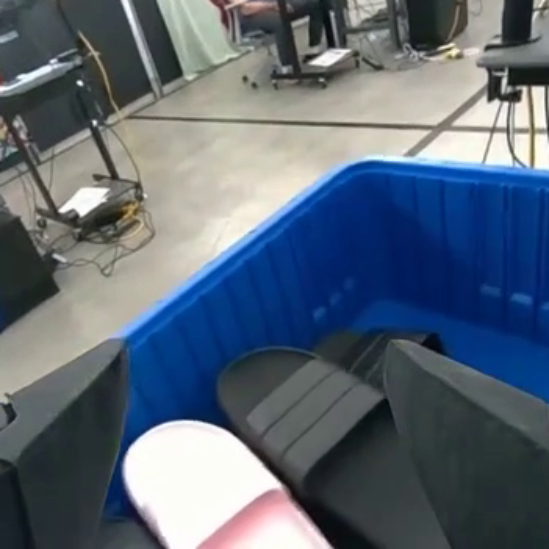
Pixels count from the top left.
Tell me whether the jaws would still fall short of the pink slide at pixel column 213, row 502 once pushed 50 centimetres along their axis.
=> no
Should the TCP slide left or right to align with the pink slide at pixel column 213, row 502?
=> left
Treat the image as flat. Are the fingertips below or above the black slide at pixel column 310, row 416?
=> above
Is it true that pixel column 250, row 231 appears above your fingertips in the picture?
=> yes
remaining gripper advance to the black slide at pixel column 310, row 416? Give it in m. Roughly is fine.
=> about 0.25 metres
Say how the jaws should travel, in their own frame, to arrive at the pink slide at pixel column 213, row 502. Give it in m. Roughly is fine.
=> 0.01 metres left / 0.24 metres down / 0.20 metres forward
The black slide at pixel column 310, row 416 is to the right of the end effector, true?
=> yes
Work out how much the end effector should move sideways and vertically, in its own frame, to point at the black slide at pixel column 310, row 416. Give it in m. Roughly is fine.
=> 0.07 metres right / 0.20 metres down
